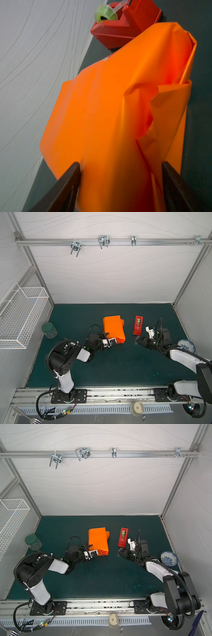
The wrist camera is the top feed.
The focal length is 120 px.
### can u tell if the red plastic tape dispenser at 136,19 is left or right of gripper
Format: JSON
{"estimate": "right"}

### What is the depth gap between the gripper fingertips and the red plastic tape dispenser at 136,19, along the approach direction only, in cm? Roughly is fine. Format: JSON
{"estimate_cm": 17}

